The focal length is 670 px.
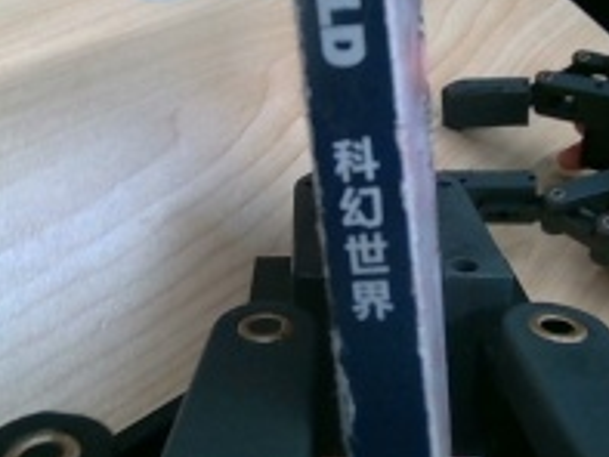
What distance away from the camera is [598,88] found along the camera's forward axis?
11.36 inches

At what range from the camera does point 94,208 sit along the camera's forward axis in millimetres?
219

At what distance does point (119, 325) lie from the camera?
0.662 feet

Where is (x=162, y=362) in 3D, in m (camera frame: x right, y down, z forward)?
(-0.042, 0.040, 0.202)

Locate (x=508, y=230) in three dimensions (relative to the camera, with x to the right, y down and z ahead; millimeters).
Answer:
(90, 0, 297)

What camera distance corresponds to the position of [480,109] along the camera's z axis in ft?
1.002

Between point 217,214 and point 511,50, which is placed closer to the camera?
point 217,214

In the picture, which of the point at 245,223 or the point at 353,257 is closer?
the point at 353,257

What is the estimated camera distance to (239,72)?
11.04 inches

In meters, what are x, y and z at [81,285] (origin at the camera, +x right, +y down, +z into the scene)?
(-0.067, 0.017, 0.204)

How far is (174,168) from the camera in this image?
0.240 meters

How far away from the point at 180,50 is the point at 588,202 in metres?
0.171

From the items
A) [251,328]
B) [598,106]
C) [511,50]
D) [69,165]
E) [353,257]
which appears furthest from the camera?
[511,50]

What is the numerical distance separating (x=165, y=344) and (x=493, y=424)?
14.2 cm

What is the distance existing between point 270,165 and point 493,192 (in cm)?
8.7

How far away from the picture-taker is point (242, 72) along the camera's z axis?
28.1cm

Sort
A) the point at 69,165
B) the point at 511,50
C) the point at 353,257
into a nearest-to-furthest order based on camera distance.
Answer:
the point at 353,257 → the point at 69,165 → the point at 511,50

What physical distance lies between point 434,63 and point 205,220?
0.171 metres

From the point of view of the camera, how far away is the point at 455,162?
0.307 meters

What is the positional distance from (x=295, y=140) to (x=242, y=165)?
2.9 centimetres

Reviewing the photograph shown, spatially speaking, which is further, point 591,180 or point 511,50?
point 511,50

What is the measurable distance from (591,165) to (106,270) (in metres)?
0.226

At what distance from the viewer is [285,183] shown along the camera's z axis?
25.8cm
